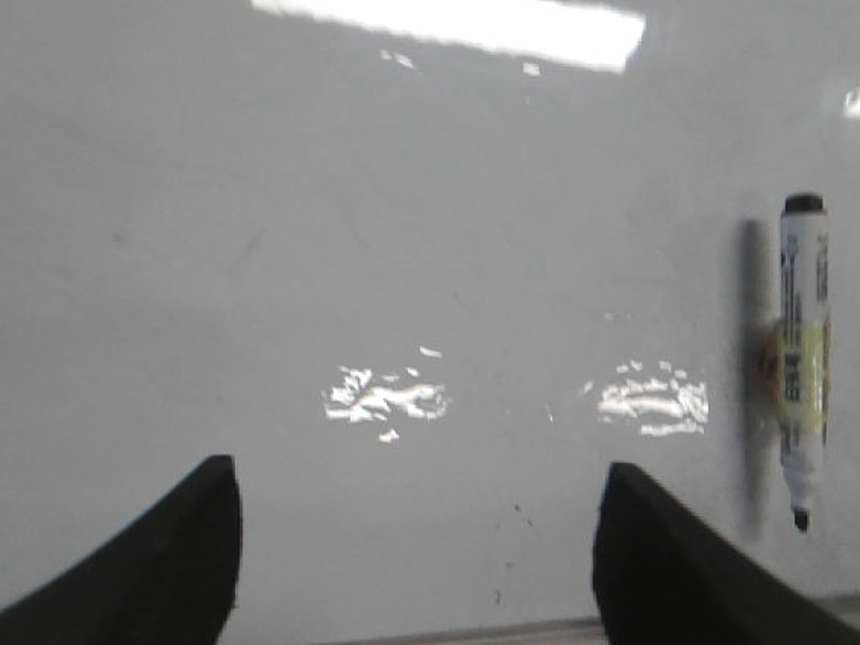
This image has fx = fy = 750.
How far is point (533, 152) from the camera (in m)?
0.262
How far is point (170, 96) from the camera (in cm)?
22.1
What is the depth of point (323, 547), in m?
0.239
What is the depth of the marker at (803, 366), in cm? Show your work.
True span ≈ 13.3 cm
Endpoints: (802, 530), (805, 193)
Span in the image = √((805 − 802)² + (530 − 193)²) = 337 px
Distance = focal length × true span ÷ span in the image = 750 × 13.3 ÷ 337 = 29.6 cm
